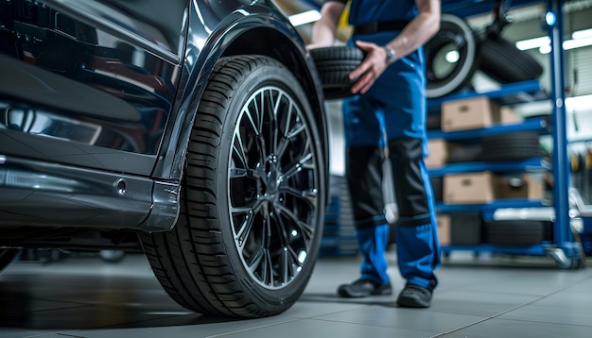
Physically, the alloy wheel rim @ 273,188 is about 59 cm in length.
The object referred to as the blue trousers is roughly 86 cm long.
A ruler laid along the car tire @ 245,195 would read about 72 cm.
